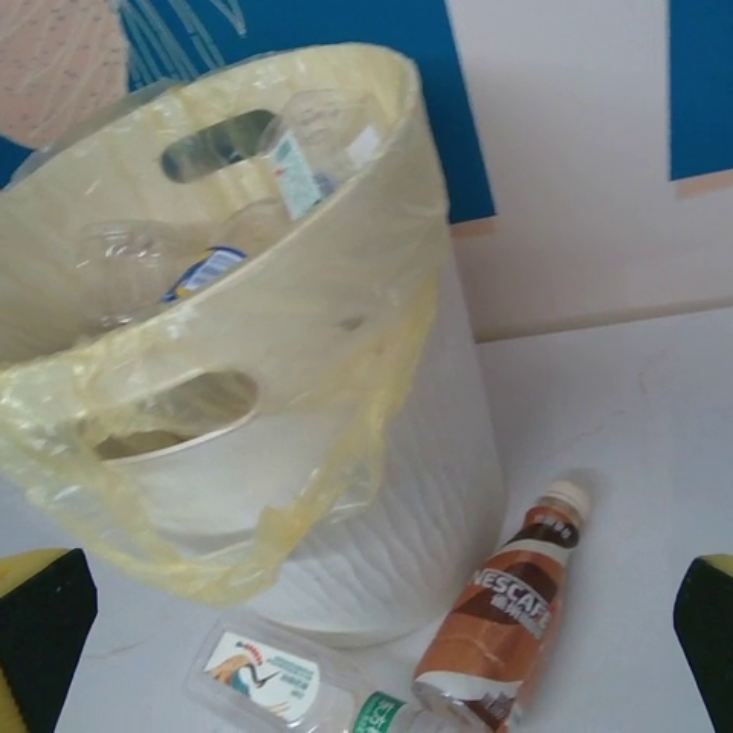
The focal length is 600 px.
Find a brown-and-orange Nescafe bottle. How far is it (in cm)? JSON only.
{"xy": [478, 671], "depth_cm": 30.7}
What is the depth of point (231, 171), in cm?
40.9
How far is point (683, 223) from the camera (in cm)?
45.1
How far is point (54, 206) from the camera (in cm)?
37.3
